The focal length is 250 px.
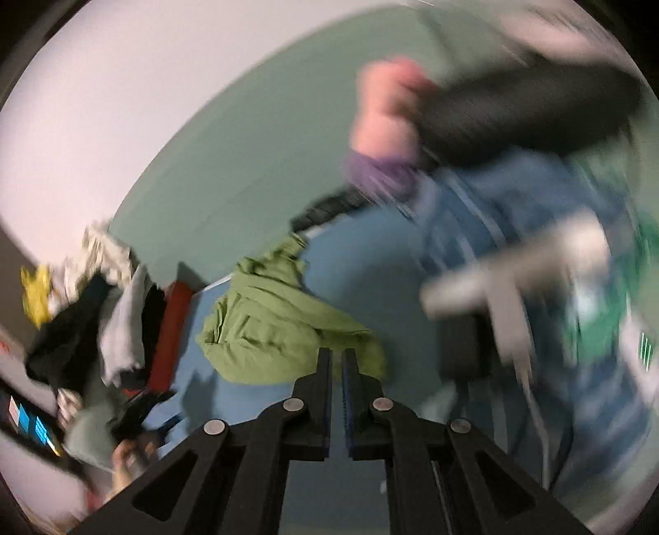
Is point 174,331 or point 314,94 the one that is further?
point 174,331

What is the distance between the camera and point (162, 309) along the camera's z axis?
0.582 m

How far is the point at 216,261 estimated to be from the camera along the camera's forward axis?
65.2 centimetres

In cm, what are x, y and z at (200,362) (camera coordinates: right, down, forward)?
(-26.9, 17.3, 47.5)

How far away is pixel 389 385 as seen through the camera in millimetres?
259

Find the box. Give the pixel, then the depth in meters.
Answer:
(171, 329), 0.578 meters

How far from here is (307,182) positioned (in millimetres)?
520

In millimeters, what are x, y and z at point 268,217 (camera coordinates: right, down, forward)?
(-137, -151, 575)

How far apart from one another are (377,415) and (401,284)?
0.270 metres

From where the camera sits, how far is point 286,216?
1.878 ft

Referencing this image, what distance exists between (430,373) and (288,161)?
18.49 inches

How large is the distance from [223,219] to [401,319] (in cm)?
48.0

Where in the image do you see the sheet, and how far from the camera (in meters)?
[274, 329], 0.393 meters

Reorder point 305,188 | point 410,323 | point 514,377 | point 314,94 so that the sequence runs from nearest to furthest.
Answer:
point 514,377 < point 410,323 < point 314,94 < point 305,188

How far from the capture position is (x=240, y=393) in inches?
14.55

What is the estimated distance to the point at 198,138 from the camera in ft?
1.434

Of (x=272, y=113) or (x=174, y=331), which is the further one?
(x=174, y=331)

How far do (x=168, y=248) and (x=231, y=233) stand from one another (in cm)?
21.3

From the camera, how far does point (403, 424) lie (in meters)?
0.064
